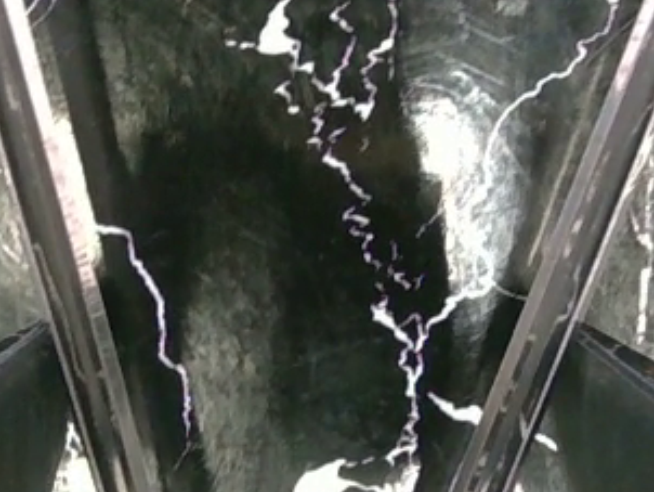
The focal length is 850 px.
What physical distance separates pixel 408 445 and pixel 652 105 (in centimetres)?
7.4

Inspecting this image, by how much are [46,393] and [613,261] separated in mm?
99

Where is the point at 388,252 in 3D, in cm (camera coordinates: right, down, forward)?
(1.1, 0.1, 15.0)

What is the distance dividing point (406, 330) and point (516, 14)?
2.28 inches

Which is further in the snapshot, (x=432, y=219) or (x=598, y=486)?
(x=432, y=219)

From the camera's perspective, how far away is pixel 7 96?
146mm

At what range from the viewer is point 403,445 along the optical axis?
15.7 centimetres

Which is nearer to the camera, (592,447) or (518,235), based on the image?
(592,447)

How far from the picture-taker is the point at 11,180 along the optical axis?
0.486 feet

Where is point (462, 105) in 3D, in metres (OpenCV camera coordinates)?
(0.023, -0.024, 0.145)

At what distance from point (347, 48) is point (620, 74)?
4.7 centimetres

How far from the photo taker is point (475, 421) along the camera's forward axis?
0.514 feet

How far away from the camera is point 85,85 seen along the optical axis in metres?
0.145

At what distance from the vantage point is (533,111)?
145 mm

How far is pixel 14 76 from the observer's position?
0.476ft

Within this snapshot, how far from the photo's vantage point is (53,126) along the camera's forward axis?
0.480 ft

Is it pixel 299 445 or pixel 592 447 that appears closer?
pixel 592 447

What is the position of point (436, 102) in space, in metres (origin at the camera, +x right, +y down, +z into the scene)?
(0.019, -0.024, 0.145)

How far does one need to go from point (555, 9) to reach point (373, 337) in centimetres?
6.5

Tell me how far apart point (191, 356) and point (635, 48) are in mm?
94

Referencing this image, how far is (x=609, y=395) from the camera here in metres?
0.118
